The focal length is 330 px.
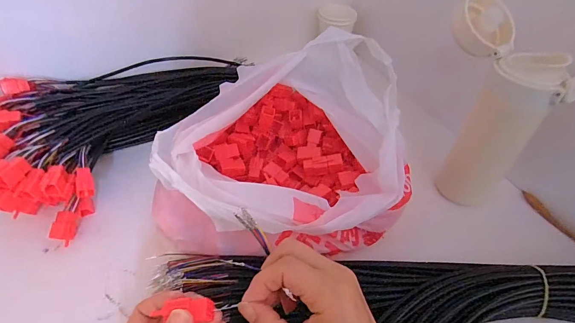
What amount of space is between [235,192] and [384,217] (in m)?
0.16

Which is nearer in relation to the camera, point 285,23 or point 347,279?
point 347,279

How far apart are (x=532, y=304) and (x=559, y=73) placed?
20.9 cm

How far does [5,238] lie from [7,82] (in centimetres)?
22.0

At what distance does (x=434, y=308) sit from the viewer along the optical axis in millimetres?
296

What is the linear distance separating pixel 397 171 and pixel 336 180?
7.5 centimetres

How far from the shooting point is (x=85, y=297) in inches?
12.87

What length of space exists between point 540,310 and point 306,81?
360 mm

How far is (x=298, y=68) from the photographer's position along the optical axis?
467mm

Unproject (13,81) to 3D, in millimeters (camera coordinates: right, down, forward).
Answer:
(-383, -112, 454)

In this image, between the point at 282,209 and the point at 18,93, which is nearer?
the point at 282,209

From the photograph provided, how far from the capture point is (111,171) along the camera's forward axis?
1.459 ft

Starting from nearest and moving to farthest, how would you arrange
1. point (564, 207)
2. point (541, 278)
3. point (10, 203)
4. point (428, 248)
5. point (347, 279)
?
point (347, 279) → point (541, 278) → point (10, 203) → point (428, 248) → point (564, 207)

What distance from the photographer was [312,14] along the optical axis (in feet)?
2.07

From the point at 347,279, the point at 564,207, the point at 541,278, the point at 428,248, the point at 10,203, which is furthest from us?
the point at 564,207

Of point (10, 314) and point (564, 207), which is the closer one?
point (10, 314)

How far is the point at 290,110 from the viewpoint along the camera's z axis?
1.485 ft

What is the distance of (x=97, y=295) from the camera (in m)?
0.33

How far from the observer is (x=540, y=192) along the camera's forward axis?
2.011ft

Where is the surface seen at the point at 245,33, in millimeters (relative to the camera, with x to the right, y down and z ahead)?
(-87, -262, 665)

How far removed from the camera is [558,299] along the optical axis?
0.29 m

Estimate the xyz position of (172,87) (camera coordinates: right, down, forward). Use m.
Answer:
(-0.167, -0.108, 0.474)

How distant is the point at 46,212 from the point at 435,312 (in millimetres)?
448
